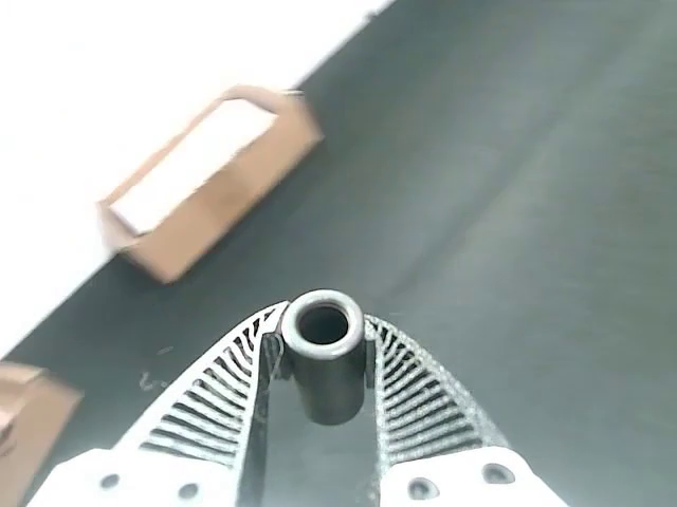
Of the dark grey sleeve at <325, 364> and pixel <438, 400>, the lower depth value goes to pixel <438, 400>.
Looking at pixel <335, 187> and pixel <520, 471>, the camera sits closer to pixel <520, 471>.
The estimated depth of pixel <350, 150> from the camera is 47.7 centimetres.
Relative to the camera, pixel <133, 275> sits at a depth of 53.3 centimetres.
